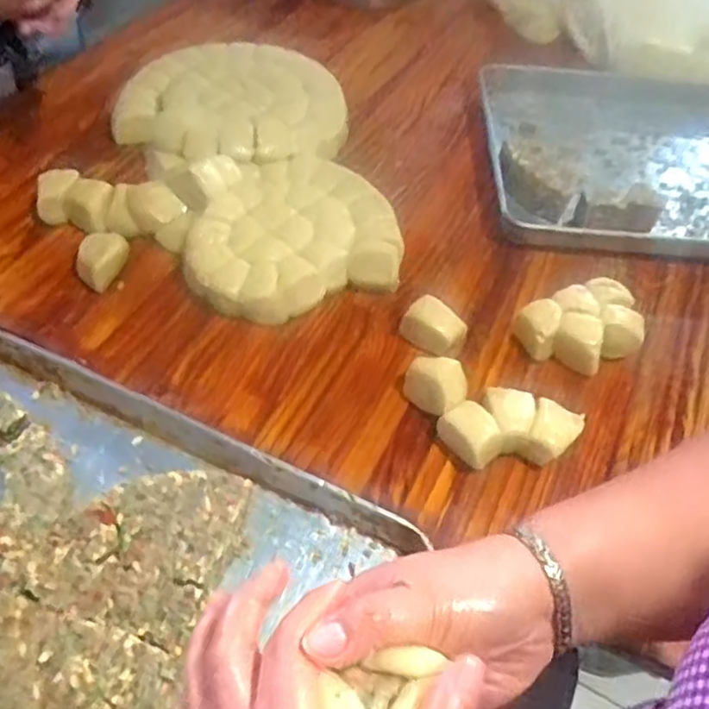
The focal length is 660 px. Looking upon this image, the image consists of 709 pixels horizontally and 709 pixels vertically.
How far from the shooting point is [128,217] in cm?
85.0

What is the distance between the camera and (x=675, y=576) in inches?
12.10

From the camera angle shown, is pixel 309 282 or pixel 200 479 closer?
pixel 200 479

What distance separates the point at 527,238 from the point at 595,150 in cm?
28.8

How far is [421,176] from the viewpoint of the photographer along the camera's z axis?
3.179 feet

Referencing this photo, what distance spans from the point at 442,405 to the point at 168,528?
0.301 meters

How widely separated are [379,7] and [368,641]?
1343 millimetres

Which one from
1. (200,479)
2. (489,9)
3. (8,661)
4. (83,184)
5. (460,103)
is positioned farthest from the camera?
(489,9)

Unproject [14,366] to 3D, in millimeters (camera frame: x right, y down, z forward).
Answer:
(-388, 13, 751)

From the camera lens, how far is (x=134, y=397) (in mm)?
699

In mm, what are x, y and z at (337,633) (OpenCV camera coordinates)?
(-7, 115, 270)

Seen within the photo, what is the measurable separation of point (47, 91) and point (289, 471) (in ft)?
2.571

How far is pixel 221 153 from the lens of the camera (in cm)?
89.8

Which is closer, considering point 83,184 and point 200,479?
point 200,479

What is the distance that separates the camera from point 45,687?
1.687 feet

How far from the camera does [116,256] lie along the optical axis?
0.799 m

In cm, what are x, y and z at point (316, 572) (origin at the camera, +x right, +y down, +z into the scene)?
(-3.6, 20.9, 63.3)

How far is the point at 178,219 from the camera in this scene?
2.752 ft

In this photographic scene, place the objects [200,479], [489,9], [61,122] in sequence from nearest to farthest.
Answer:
[200,479], [61,122], [489,9]

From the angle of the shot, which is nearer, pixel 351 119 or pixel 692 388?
pixel 692 388

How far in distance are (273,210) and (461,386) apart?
0.338 m

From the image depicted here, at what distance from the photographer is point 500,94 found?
45.20 inches

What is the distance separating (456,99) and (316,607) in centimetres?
100.8
